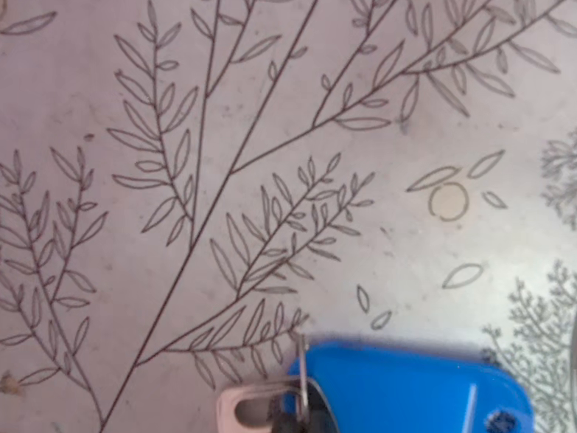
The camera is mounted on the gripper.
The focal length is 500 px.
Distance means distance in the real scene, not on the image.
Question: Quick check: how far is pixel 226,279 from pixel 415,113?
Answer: The distance is about 4.9 centimetres.

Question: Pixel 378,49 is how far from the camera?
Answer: I'd say 9.0 centimetres.

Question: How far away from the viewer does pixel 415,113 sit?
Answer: I'd say 9.2 centimetres.

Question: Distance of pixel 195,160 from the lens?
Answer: Around 9.8 centimetres.

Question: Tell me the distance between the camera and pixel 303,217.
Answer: It's 9.9 centimetres away.

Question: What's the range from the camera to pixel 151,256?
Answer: About 10.3 centimetres from the camera.

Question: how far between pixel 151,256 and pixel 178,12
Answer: I get 4.6 centimetres.

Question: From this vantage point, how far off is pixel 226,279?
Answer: It's about 10.3 centimetres away.

